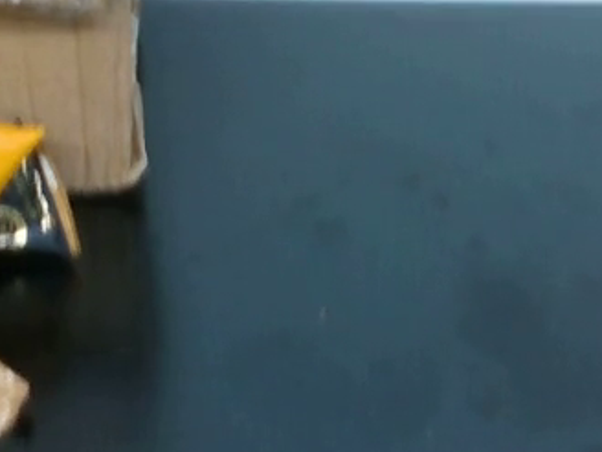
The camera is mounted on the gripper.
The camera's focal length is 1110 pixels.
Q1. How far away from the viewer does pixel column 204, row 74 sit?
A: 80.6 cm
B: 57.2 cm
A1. B: 57.2 cm

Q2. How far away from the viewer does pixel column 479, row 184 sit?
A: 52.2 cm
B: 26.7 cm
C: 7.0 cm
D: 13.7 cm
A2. A: 52.2 cm

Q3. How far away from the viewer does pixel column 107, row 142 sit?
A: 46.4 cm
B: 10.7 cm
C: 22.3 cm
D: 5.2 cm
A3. A: 46.4 cm

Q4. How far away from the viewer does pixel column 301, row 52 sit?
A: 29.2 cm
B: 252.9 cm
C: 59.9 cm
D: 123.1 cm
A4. C: 59.9 cm

